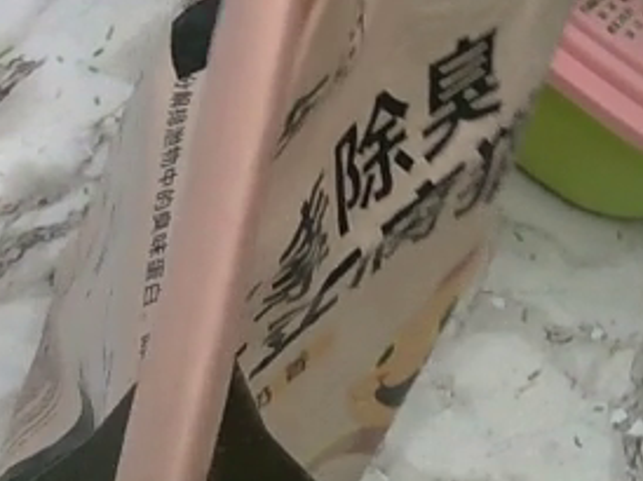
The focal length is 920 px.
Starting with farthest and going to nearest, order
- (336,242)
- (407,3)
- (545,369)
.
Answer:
1. (545,369)
2. (336,242)
3. (407,3)

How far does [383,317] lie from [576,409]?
0.212 m

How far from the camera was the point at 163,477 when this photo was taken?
80 millimetres

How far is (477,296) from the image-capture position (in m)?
0.407

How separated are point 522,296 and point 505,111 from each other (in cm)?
24.3

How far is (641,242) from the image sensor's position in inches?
17.58

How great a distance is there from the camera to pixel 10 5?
0.428 meters

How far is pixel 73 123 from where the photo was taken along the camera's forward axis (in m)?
0.402

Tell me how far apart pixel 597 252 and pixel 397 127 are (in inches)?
11.71

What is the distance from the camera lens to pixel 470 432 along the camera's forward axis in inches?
14.68

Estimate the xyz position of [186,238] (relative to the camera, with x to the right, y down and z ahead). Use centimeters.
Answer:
(-1.2, 0.0, 8.0)

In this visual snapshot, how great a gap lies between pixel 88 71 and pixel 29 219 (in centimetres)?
8.5

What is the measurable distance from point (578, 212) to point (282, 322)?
0.306m

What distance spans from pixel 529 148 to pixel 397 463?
158 mm

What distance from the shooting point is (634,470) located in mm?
383

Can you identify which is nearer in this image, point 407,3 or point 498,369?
point 407,3

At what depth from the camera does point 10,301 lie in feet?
1.152

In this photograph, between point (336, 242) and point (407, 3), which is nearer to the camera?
point (407, 3)

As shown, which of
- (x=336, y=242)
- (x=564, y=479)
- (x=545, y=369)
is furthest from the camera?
(x=545, y=369)

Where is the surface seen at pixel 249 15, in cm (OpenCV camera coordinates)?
(-0.7, -2.1, 8.5)

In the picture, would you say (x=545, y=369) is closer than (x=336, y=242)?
No

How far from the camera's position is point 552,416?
1.267 ft

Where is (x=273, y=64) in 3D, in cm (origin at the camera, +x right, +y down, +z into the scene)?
(-0.5, -1.6, 8.4)
